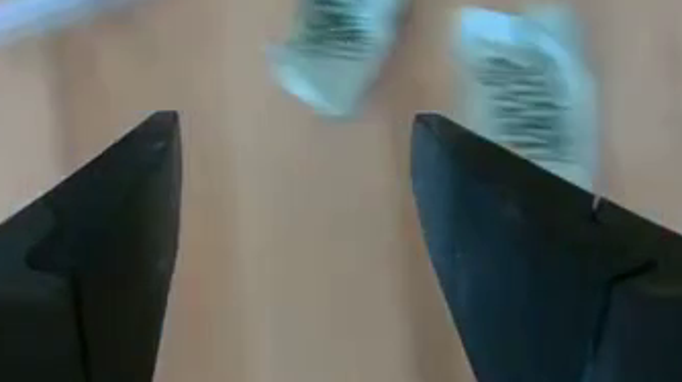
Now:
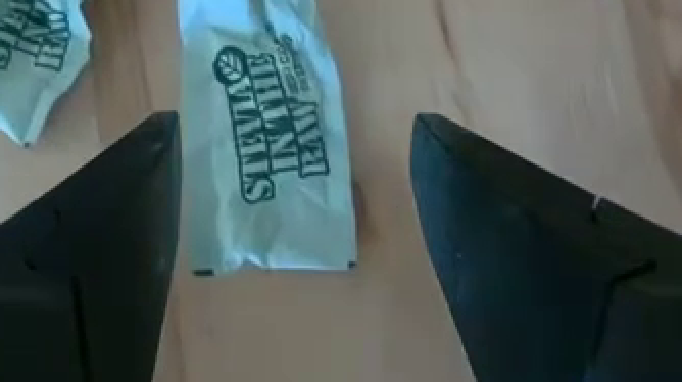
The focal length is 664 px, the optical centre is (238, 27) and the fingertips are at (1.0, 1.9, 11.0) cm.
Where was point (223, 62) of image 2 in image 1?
[494, 69]
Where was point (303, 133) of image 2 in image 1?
[560, 130]
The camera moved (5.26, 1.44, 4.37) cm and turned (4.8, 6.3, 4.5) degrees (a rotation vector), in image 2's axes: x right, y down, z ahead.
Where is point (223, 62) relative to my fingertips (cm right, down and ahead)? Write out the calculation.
Match in image 1: (494, 69)
Lens distortion: small
Without the rotation = (494, 69) rotated by (-4.8, -6.3, -4.5) degrees = (419, 106)
Parallax in x = 419 − 223 = 196 px
Pixels from centre = 419 − 238 = 181 px
Depth = (focal length × move right − pixels from centre × move ahead) / parallax = (664 × 5.26 − 181 × 4.37) / 196 = (3492.64 − 790.97) / 196 = 2701.67 / 196 = 13.8 cm
Right of the camera = (x − centre x) × depth / focal length = (223 − 238) × 13.8 / 664 = -0.3 cm
Down from the camera = (y − centre y) × depth / focal length = (62 − 27) × 13.8 / 664 = 0.7 cm
From the fingertips = (right, down, depth) − fingertips = (-0.3, 0.7, 13.8) − (1.0, 1.9, 11.0) = (-1.3, -1.2, 2.8) cm
Between the fingers? no
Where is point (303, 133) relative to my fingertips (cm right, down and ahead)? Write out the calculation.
Match in image 1: (560, 130)
Lens distortion: small
Without the rotation = (560, 130) rotated by (-4.8, -6.3, -4.5) degrees = (487, 160)
Parallax in x = 487 − 303 = 184 px
Pixels from centre = 487 − 238 = 249 px
Depth = (focal length × move right − pixels from centre × move ahead) / parallax = (664 × 5.26 − 249 × 4.37) / 184 = (3492.64 − 1088.13) / 184 = 2404.51 / 184 = 13.1 cm
Right of the camera = (x − centre x) × depth / focal length = (303 − 238) × 13.1 / 664 = 1.3 cm
Down from the camera = (y − centre y) × depth / focal length = (133 − 27) × 13.1 / 664 = 2.1 cm
From the fingertips = (right, down, depth) − fingertips = (1.3, 2.1, 13.1) − (1.0, 1.9, 11.0) = (0.3, 0.2, 2.1) cm
Between the fingers? no
